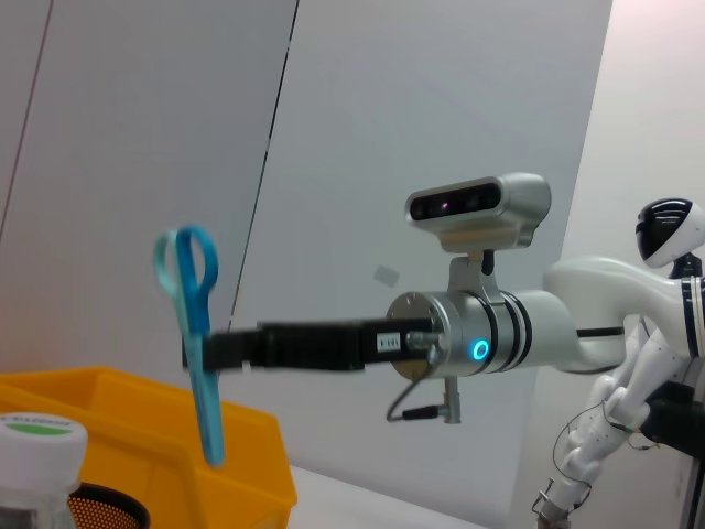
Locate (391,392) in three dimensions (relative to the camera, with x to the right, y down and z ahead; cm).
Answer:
(5.8, 15.6, 83.3)

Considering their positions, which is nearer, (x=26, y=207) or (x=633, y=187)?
(x=26, y=207)

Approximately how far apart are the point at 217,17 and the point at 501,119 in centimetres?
35.4

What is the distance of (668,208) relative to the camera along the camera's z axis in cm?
193.3

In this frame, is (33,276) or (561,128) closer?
(33,276)

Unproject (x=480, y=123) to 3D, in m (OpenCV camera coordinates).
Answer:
(0.168, -0.177, 0.831)

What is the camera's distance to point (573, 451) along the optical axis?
1840 millimetres

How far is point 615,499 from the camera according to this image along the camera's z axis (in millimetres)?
2133

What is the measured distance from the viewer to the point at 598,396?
193.7 cm

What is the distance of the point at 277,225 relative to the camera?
0.884 m

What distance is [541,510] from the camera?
1.851m

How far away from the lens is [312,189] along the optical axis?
876mm

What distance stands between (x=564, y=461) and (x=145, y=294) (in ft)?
4.905

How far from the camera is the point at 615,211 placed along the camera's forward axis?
2204 millimetres

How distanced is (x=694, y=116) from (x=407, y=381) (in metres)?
1.795

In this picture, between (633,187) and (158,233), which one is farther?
(633,187)

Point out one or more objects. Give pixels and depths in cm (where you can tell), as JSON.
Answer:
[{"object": "trash can", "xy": [166, 430]}, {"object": "pen holder", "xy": [106, 509], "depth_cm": 37.5}, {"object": "scissors", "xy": [198, 341]}]

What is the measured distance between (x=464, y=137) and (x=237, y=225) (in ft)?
1.005
